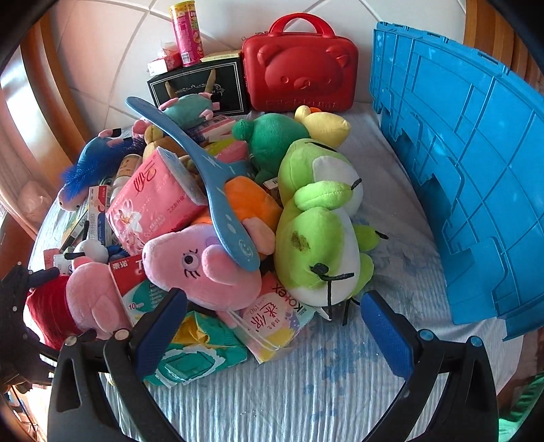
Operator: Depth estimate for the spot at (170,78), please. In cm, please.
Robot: 43.0 centimeters
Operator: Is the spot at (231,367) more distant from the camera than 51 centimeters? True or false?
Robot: false
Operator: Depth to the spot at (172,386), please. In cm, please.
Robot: 18.7 centimeters
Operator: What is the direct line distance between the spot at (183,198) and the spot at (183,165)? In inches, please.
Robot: 2.8 inches
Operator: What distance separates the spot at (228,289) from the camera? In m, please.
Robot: 0.168 meters
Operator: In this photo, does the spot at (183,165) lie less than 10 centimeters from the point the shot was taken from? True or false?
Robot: false
